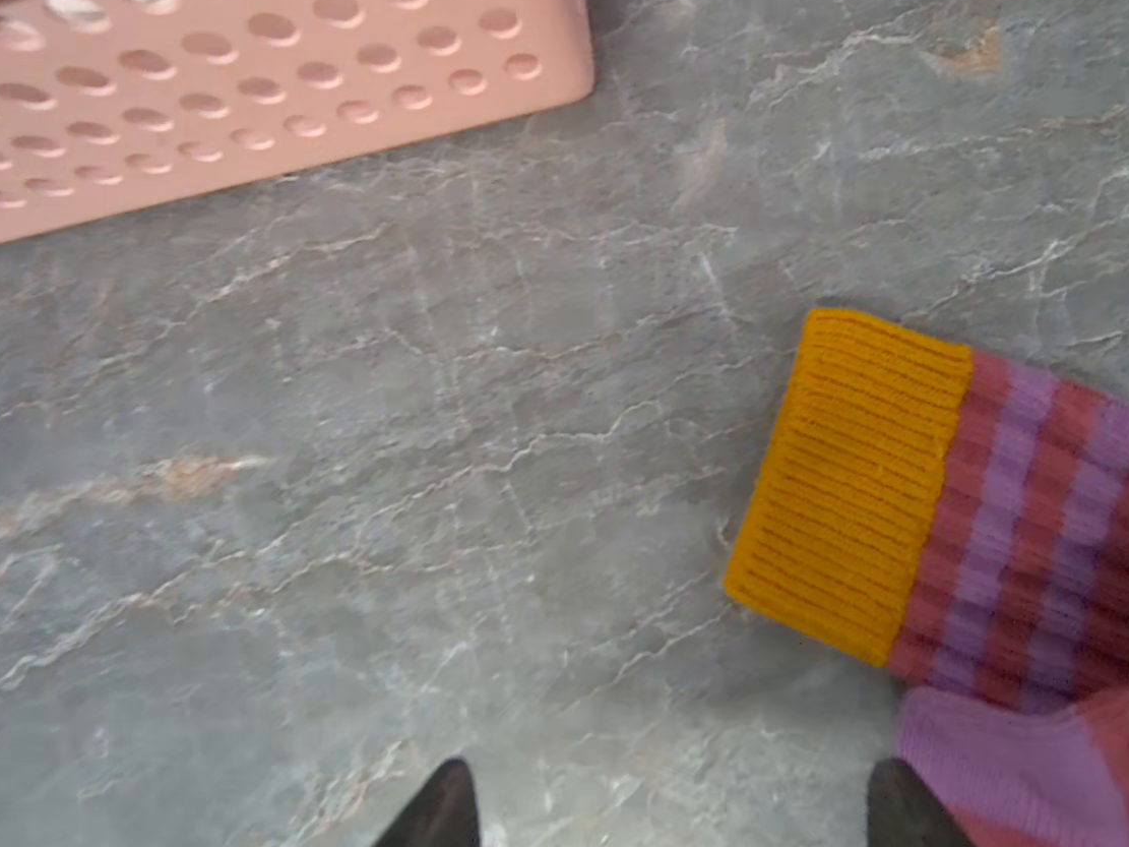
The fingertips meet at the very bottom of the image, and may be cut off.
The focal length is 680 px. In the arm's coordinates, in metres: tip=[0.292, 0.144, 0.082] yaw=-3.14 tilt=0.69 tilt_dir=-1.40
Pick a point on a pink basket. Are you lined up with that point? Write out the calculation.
Pink basket: at (231, 40)
Where the gripper would land if lowered straight down: (709, 708)
Gap right in the picture ~ -0.097 m
Gap up in the picture ~ 0.131 m
Picture right, in the arm's axes = (cos(yaw), sin(yaw)) = (cos(-3.14), sin(-3.14)) = (-1.000, -0.002)
Picture up, in the arm's axes = (-sin(yaw), cos(yaw)) = (0.002, -1.000)
Move = gap right * picture right + gap up * picture up = -0.097 * (-1.000, -0.002) + 0.131 * (0.002, -1.000) = (0.097, -0.131) m
New position = tip + move = (0.292, 0.144) + (0.097, -0.131) = (0.389, 0.013) m
Length of the move = sqrt(0.097**2 + (-0.131)**2) = 0.163 m
Lined up (within 0.02 m)? 0.163 >= 0.02, so no
